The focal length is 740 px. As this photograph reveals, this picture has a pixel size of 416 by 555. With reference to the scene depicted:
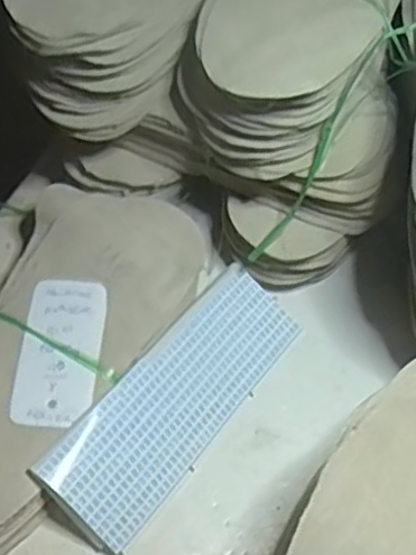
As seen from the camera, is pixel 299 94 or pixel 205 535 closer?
pixel 299 94

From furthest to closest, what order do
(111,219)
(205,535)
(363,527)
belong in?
(111,219), (205,535), (363,527)

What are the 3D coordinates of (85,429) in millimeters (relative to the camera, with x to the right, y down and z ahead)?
(-76, 95, 472)

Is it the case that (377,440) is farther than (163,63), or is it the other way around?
(163,63)

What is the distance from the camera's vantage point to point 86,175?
0.553 m

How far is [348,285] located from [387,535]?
0.895 ft

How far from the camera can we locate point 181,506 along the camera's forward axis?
0.489 meters

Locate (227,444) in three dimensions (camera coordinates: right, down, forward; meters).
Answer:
(0.013, 0.113, 0.510)

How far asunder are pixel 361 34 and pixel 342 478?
0.875 ft

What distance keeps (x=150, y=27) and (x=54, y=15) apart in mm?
58

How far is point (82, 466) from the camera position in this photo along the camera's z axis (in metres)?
0.466

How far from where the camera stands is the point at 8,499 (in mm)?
457

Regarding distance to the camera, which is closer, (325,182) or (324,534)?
(324,534)

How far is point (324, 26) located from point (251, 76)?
60mm

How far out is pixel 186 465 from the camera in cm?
49.6

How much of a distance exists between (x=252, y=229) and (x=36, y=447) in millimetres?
206

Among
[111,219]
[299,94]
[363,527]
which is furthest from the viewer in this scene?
[111,219]

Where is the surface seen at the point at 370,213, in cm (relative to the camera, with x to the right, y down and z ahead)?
(11.9, -4.7, 53.5)

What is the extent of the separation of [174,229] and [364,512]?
0.279m

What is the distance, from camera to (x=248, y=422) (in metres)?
0.520

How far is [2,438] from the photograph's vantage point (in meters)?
0.472

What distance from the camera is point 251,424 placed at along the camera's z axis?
0.518m

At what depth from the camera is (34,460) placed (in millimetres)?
468
